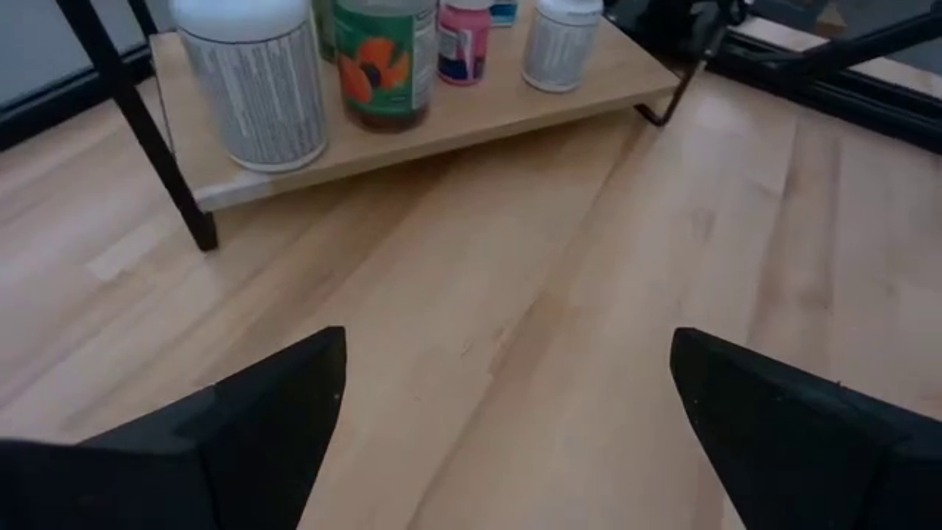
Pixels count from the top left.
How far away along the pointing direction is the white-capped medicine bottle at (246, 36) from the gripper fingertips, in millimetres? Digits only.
155
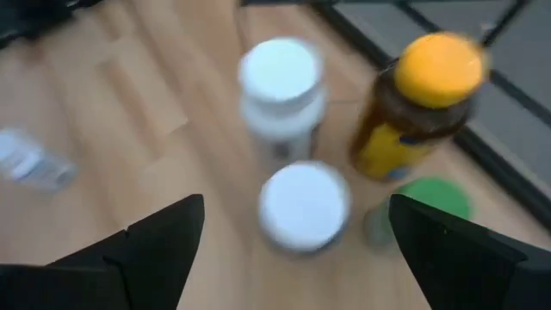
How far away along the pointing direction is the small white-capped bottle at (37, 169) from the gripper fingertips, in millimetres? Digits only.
185
